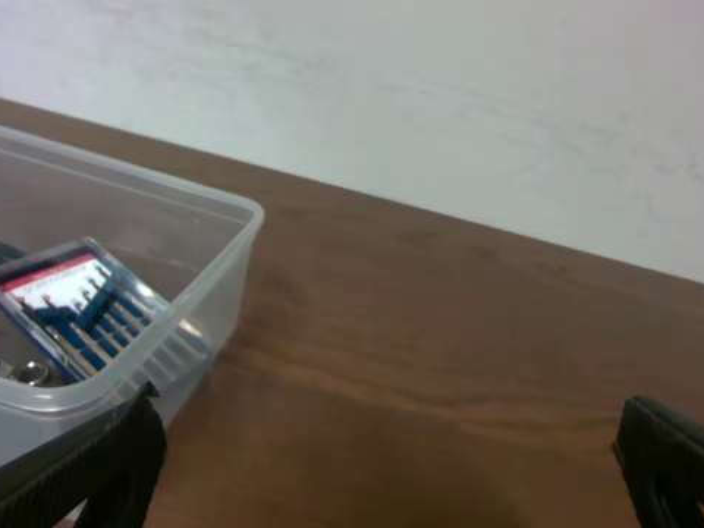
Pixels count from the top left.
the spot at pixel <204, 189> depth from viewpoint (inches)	13
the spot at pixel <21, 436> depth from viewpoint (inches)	7
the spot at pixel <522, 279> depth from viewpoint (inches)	20
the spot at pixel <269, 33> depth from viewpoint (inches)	21
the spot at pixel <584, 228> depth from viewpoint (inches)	23
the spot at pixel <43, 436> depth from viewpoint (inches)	7
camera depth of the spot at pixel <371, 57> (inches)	20
